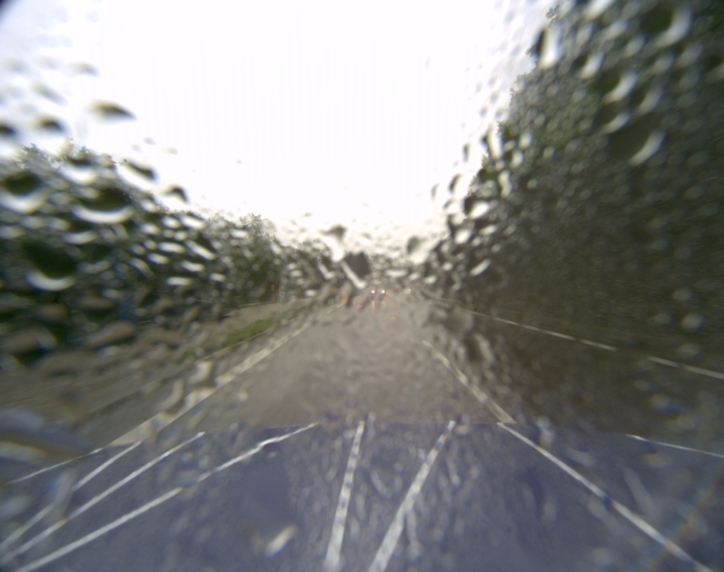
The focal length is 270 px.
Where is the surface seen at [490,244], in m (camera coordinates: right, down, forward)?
(8.90, -2.87, 18.67)

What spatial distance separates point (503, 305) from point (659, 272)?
768cm

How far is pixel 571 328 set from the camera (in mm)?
8895

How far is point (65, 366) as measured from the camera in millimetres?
6384

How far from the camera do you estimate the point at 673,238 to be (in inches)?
264

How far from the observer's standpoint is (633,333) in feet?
23.4

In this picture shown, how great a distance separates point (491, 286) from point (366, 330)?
10.6m

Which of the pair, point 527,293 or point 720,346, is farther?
point 527,293

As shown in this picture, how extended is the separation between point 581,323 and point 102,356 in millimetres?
14436

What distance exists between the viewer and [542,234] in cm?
1245

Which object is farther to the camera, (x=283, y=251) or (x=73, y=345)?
(x=283, y=251)

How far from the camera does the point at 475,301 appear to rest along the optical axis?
18.6m

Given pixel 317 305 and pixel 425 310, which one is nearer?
pixel 425 310

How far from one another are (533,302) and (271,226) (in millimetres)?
49163

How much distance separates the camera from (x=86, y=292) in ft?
24.8

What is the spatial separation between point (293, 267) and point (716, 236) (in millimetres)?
56276

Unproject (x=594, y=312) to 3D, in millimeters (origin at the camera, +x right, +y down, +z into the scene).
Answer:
(7315, 847, 8442)

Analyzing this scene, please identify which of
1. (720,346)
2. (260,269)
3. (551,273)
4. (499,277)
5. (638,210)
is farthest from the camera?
(260,269)

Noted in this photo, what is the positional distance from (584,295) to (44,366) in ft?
50.3

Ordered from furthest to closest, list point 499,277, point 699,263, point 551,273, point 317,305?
point 317,305 > point 499,277 > point 551,273 > point 699,263

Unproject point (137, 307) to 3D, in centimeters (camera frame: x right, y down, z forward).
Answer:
(-991, 94, 1186)

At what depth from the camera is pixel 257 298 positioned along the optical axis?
86.9 feet

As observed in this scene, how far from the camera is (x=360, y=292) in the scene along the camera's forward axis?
42.4 meters
